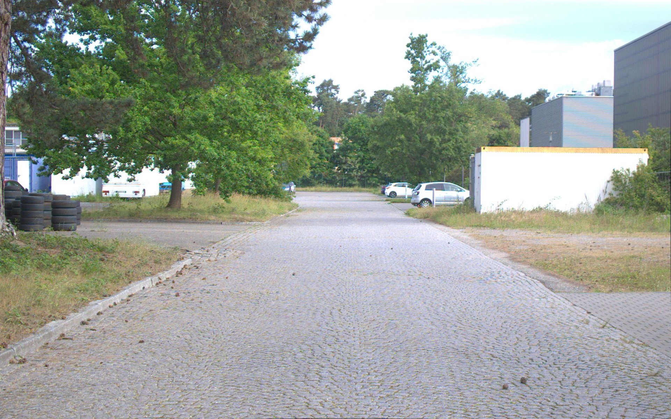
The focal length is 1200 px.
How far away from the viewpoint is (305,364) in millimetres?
10206

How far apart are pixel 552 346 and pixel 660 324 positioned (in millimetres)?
2666

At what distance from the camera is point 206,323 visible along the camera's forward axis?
1306 cm

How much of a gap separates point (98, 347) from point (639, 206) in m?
34.4

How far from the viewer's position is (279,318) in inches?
531

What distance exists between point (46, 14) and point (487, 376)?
62.0 feet

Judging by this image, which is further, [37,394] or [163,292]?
[163,292]

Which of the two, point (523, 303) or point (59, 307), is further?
point (523, 303)

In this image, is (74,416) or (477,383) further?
(477,383)

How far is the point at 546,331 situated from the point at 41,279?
20.6 feet

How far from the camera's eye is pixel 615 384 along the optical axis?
942 cm

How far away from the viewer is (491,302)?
50.9 feet

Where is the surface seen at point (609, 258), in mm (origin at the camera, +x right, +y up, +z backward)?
(5721, -1099, -24821)

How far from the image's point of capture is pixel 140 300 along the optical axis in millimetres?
15739

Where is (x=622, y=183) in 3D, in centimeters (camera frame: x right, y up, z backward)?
(1056, 80, -4367)

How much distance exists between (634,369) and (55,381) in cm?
480

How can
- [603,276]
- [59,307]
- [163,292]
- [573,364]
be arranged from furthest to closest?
[603,276] > [163,292] > [59,307] > [573,364]

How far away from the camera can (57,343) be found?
454 inches

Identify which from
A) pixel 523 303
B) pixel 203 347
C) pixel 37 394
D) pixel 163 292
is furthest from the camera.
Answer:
pixel 163 292

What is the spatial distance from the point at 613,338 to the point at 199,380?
4.91 m

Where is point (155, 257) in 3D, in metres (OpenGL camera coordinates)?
(-3.01, -0.88, -20.28)

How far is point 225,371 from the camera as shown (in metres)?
9.80

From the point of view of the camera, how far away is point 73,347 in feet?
37.7
